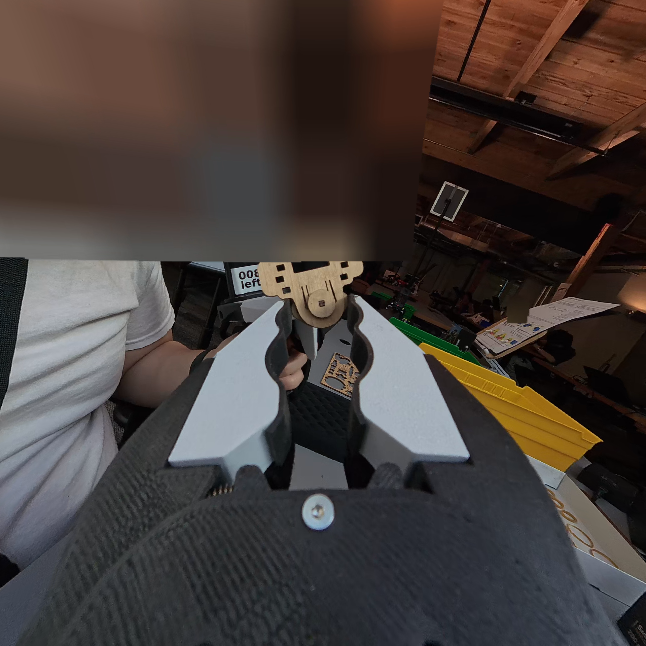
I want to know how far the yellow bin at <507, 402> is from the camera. Around 47.0 centimetres.
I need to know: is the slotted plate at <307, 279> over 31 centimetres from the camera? Nope.
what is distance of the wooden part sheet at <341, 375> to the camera Around 56.0 centimetres.
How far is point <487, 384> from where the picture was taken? Around 66.9 centimetres.
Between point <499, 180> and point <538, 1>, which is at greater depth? Point <499, 180>.
